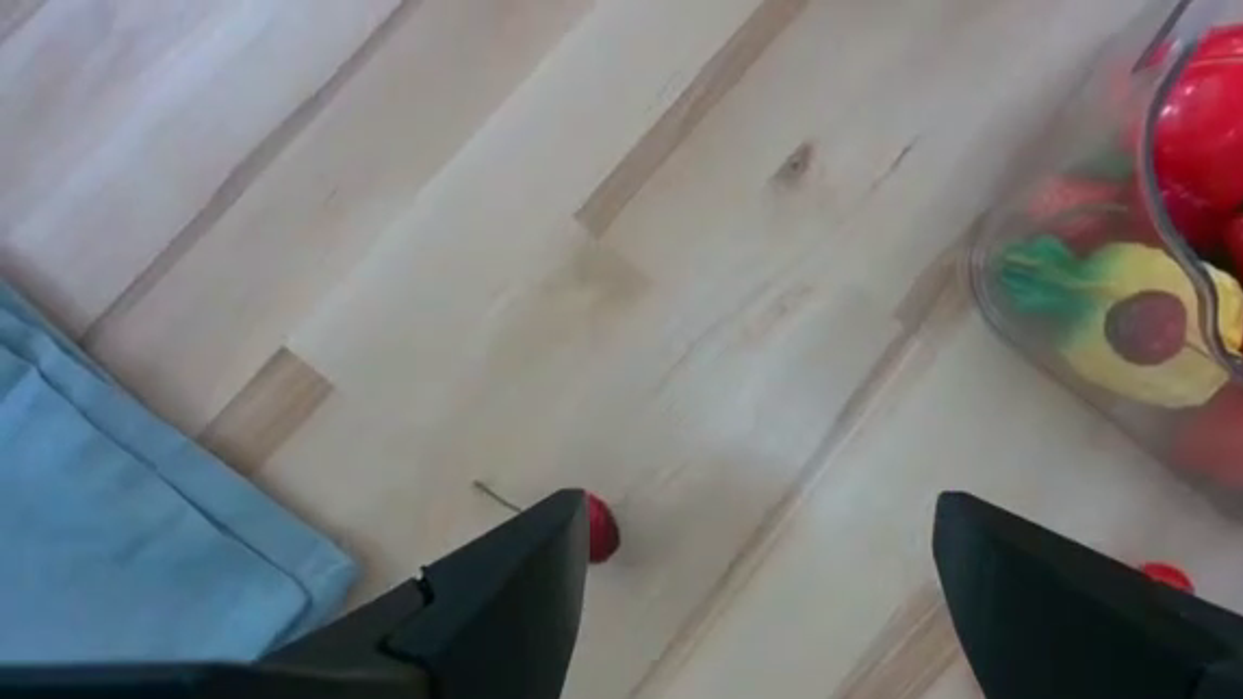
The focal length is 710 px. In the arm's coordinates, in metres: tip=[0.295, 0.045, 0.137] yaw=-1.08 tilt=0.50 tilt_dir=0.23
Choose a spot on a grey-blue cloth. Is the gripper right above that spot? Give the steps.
Grey-blue cloth: pixel (161, 567)
Where the gripper would land: (677, 504)
Gap right in the image ≈ -0.161 m
Gap up in the image ≈ -0.018 m
Image right, in the arm's axes = (cos(yaw), sin(yaw)) = (cos(-1.08), sin(-1.08)) = (0.471, -0.882)
Image up, in the arm's axes = (-sin(yaw), cos(yaw)) = (0.882, 0.471)
Move = gap right * image right + gap up * image up = -0.161 * (0.471, -0.882) + (-0.018) * (0.882, 0.471) = (-0.092, 0.134) m
Target = tip + move = (0.295, 0.045) + (-0.092, 0.134) = (0.203, 0.179) m
Length of the move = sqrt((-0.092)^2 + 0.134^2) = 0.163 m
Lined up (within 0.02 m)? 0.163 >= 0.02, so no
